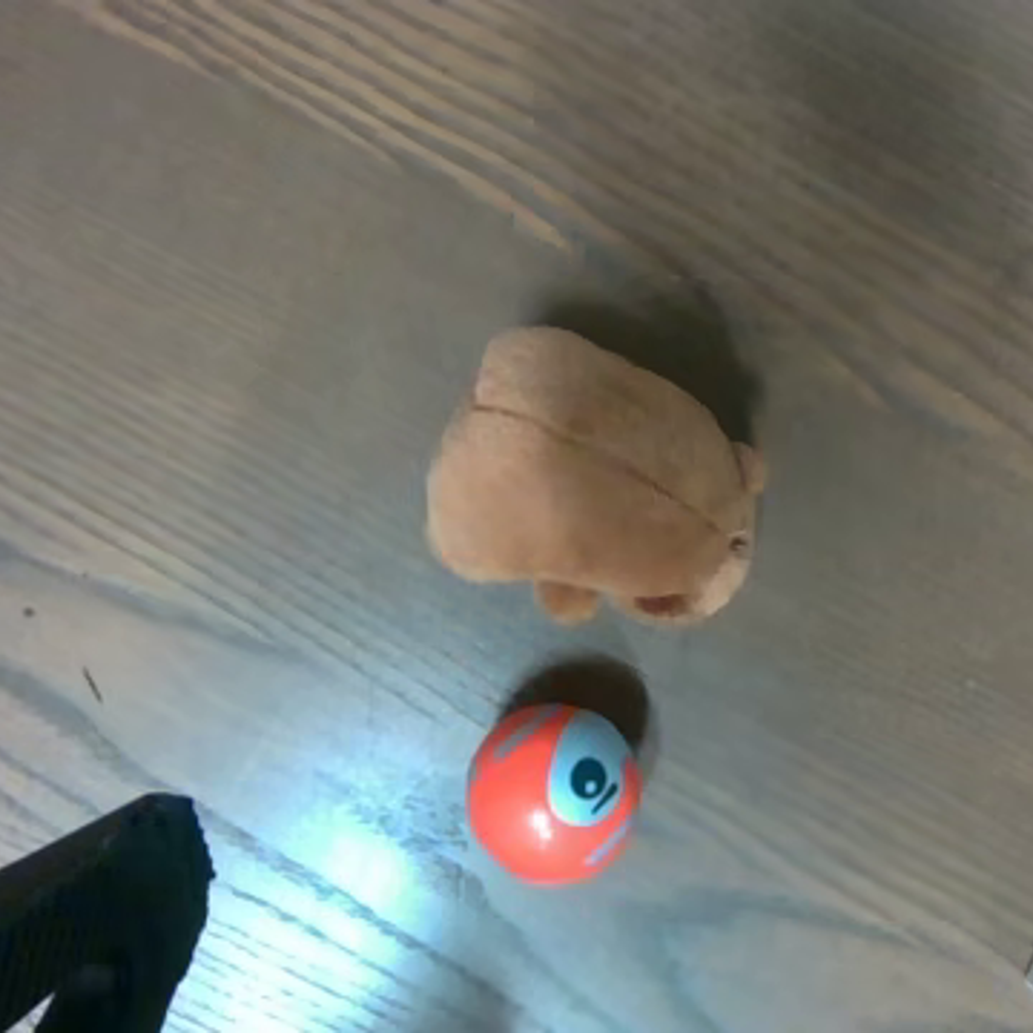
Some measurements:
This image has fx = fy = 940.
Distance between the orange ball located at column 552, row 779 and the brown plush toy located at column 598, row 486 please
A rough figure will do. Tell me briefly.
Around 96 mm.
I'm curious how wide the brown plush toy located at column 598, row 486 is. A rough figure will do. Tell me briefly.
Probably around 101 mm.
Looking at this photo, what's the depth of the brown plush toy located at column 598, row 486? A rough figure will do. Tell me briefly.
263 mm or so.
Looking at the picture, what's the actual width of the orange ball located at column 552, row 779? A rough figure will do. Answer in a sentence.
My estimate is 55 mm.
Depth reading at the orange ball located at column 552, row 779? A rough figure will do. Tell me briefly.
Somewhere near 292 mm.
